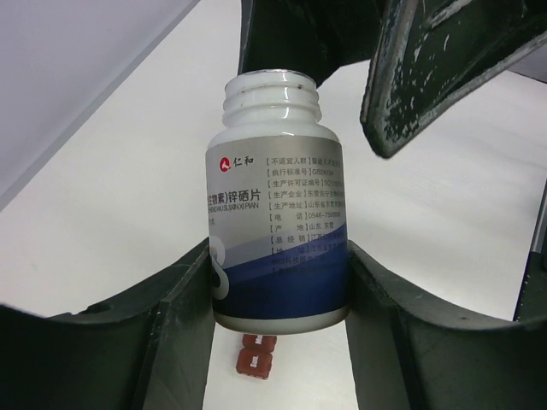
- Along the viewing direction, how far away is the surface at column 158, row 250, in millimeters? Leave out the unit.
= 466
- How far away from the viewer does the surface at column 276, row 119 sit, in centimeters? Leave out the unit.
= 10.7
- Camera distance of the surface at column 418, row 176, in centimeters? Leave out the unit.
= 51.3
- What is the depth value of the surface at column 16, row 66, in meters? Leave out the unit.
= 0.442
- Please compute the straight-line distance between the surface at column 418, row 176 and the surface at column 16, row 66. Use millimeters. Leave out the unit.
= 588
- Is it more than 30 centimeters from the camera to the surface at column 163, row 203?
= Yes.
